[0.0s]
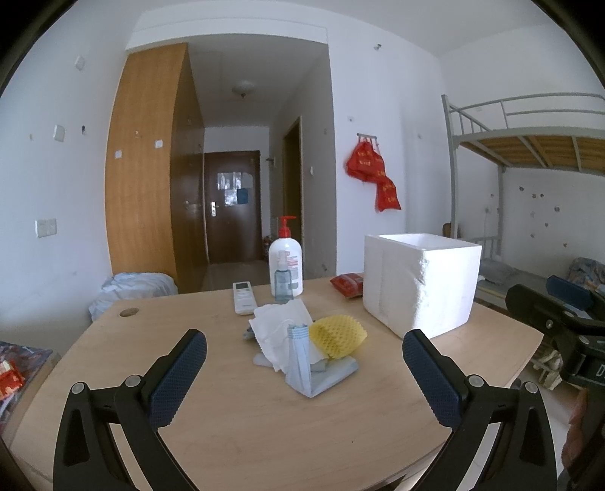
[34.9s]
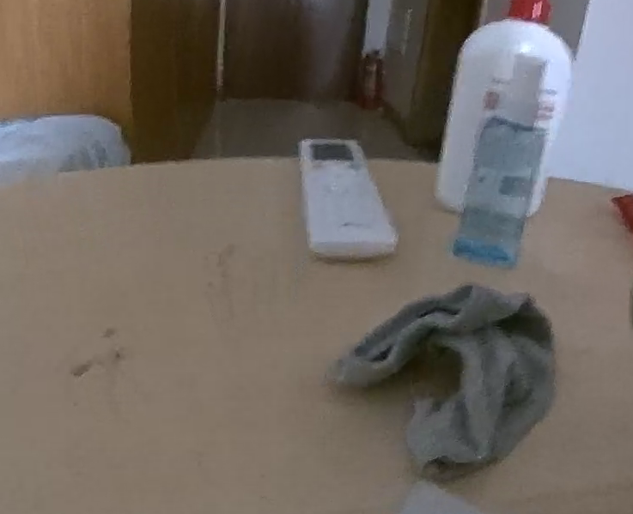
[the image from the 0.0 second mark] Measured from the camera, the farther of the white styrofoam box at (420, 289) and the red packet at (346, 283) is the red packet.
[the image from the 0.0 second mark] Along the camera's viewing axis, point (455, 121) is 176 cm out.
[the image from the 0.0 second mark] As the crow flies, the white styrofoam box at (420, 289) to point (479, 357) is 16 cm.
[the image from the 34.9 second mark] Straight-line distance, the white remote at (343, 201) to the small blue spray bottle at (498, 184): 9 cm.
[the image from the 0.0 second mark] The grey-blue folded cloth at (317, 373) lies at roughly 28 cm from the camera.
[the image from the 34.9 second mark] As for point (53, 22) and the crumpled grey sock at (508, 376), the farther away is point (53, 22).
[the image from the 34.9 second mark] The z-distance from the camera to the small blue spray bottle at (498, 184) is 29 cm.
